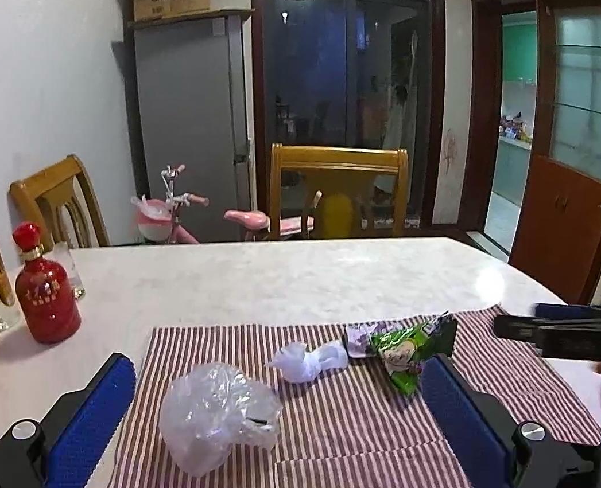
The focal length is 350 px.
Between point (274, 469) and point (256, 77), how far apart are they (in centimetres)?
251.3

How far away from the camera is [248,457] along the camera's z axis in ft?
1.070

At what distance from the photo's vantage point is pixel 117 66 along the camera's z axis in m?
1.497

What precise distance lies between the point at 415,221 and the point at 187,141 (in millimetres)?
2139

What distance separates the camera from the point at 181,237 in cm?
162.7

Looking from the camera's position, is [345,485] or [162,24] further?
[162,24]

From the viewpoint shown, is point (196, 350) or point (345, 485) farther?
point (196, 350)

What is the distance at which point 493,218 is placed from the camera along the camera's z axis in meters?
3.328

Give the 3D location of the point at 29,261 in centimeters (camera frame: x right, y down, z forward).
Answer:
(-41.8, 2.4, 43.1)

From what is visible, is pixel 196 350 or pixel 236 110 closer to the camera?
pixel 196 350

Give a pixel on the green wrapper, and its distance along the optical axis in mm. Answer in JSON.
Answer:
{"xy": [404, 355], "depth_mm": 412}

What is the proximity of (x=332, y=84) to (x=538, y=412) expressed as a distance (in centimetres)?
267.8

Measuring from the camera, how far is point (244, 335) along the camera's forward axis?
52.0 cm

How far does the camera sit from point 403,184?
100.2 centimetres

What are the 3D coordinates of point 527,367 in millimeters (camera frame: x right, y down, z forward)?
(353, 185, 437)

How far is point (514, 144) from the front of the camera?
382.4 centimetres

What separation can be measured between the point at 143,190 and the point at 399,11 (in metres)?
2.424

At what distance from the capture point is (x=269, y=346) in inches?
19.62
